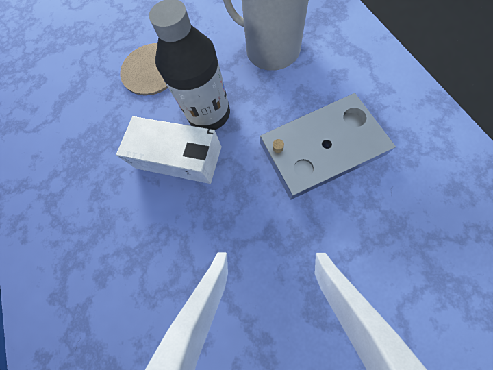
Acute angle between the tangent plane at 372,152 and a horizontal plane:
1°
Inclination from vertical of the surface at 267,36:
0°
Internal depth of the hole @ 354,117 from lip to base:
1cm
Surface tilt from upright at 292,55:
0°
